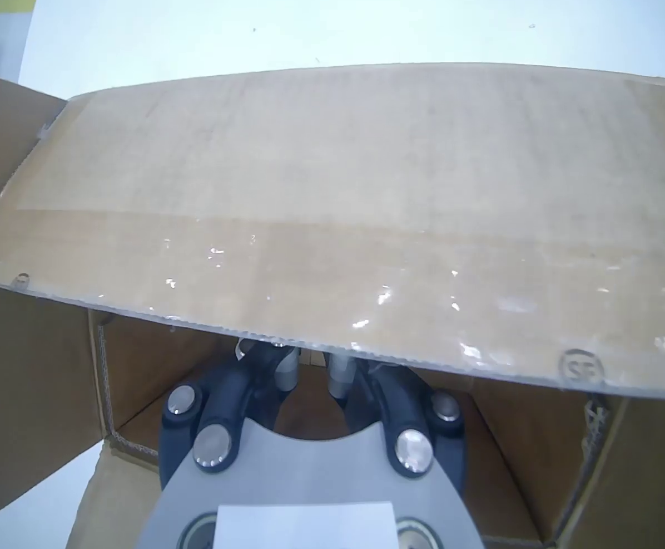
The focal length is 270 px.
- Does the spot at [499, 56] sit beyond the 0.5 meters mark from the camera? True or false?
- False.
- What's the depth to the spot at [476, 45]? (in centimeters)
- 25.0 centimeters.
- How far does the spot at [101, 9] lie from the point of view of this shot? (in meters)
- 0.294 meters.
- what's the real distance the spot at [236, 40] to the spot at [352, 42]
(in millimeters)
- 137 millimeters.
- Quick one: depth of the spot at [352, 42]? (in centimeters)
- 26.6 centimeters.
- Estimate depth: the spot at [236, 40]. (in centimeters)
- 28.2 centimeters.
